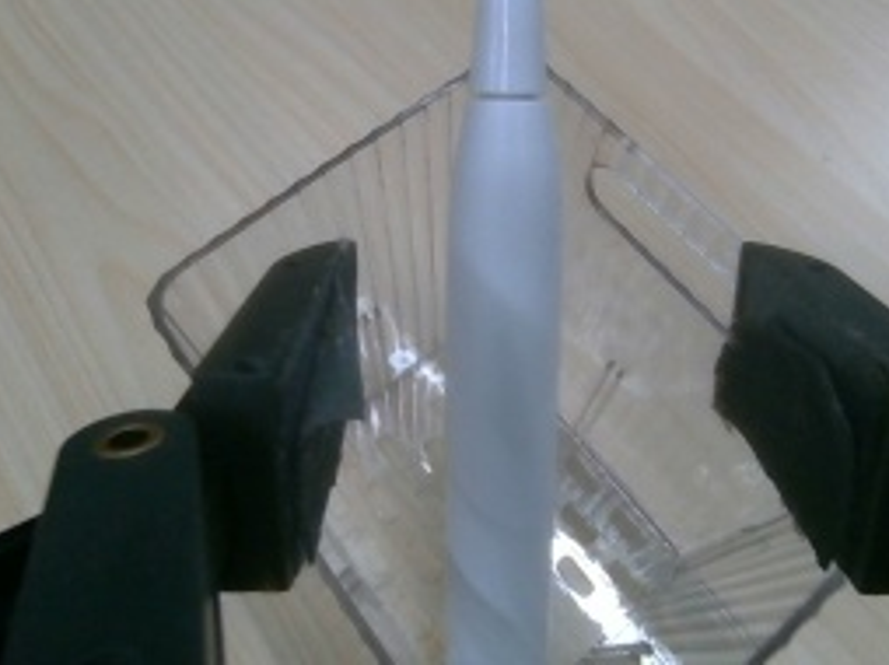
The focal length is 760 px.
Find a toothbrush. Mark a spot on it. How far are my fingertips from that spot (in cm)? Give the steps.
Where the fingertips would meet: pixel (534, 289), depth ≈ 11.2 cm
Toothbrush: pixel (505, 201), depth ≈ 14.6 cm
Forward = object depth - fingertip depth = 14.6 - 11.2 = 3.4 cm
Right of the fingertips ≈ -0.3 cm
Down from the fingertips ≈ -1.5 cm
Straight-line distance = √(forward² + right² + down²) = √(3.4² + (-0.3)² + (-1.5)²) = 3.7 cm
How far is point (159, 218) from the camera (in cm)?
26.6
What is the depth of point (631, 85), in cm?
31.1
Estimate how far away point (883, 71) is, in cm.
32.4
